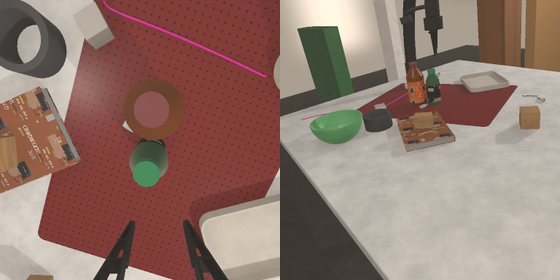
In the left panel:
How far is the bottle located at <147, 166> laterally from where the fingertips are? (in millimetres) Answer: Left 12 millimetres
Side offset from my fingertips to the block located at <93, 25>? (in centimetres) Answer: Left 9.7 centimetres
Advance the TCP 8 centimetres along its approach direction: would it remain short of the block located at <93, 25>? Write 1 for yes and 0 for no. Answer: 1
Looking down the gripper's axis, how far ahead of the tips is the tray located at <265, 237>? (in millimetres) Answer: 176 millimetres
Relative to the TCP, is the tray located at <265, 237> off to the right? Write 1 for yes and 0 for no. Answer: 1
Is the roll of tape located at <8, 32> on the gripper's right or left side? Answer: Left
